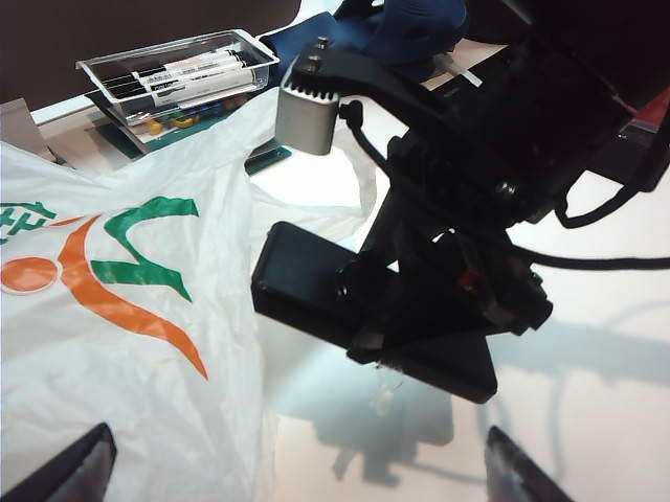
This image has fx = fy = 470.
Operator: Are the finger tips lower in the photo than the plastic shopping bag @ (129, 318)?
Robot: Yes.
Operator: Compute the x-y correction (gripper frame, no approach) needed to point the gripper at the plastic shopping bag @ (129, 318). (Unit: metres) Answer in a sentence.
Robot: It's 0.066 m left and 0.022 m down in the gripper's frame.
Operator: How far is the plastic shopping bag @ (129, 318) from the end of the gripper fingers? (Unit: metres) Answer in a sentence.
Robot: It measures 0.098 m.
